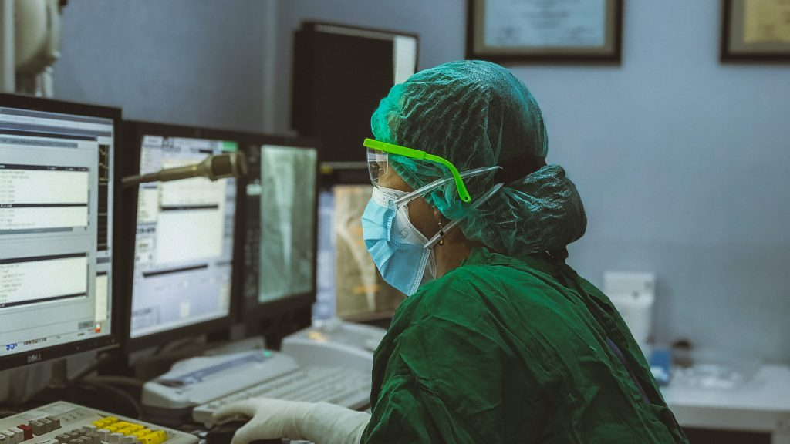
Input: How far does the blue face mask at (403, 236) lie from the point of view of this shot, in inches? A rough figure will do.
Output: Approximately 68 inches.
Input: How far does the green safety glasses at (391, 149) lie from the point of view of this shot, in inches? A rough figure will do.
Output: Approximately 65 inches.
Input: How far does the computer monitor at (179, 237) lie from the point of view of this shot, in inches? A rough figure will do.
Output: Approximately 80 inches.
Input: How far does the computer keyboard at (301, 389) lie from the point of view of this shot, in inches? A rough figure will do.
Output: Approximately 78 inches.
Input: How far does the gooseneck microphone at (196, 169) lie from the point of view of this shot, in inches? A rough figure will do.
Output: Approximately 73 inches.
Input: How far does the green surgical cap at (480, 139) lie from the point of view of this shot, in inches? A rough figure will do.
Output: Approximately 64 inches.
